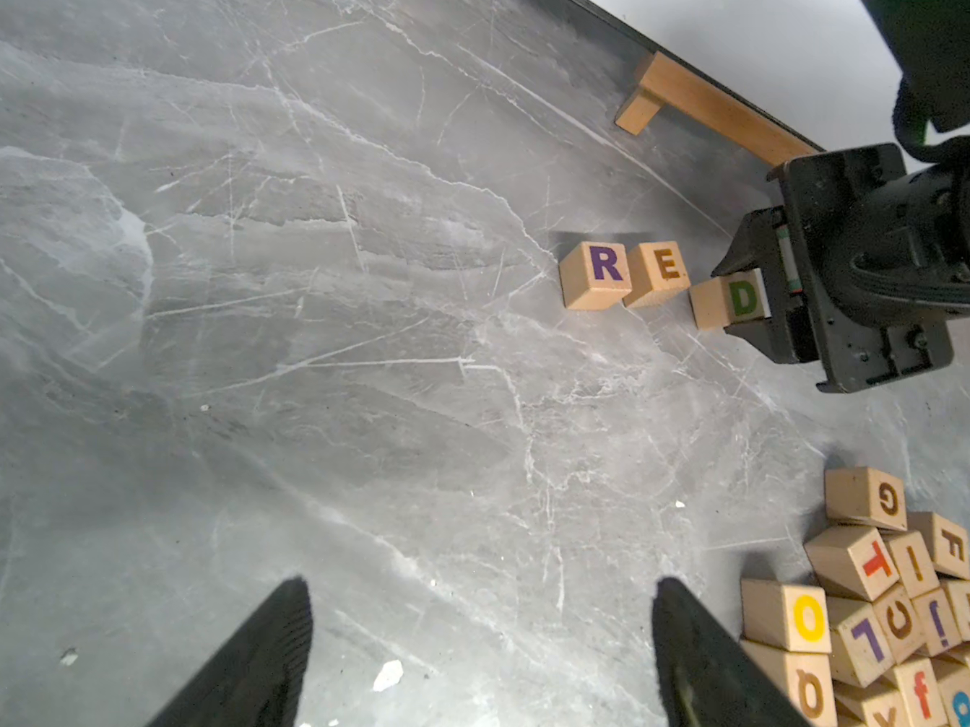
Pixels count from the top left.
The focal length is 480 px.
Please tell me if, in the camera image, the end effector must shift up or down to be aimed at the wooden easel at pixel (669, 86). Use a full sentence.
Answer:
Pointing the TCP at the wooden easel at pixel (669, 86) means moving it in the image up.
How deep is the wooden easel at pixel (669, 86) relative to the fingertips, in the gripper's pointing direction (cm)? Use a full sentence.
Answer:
The remaining forward travel before the fingers are even with the wooden easel at pixel (669, 86) is 29.4 cm.
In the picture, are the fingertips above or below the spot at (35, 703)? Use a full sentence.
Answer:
In the picture, the fingertips are above the spot at (35, 703).
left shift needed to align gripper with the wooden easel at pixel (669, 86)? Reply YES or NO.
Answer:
NO
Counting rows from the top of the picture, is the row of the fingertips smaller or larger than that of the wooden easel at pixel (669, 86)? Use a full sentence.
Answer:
The row number is larger for the fingertips.
